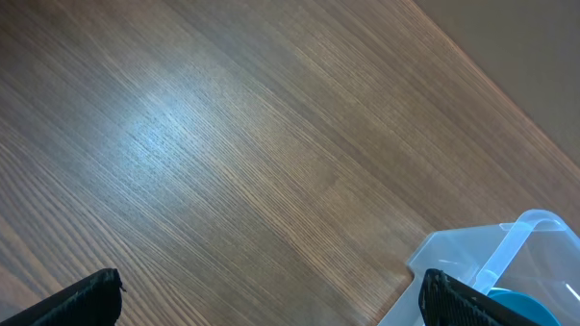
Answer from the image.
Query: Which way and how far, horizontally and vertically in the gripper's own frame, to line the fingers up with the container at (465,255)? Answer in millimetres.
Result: 224 millimetres to the right, 172 millimetres down
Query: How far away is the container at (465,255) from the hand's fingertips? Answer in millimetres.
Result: 353 millimetres
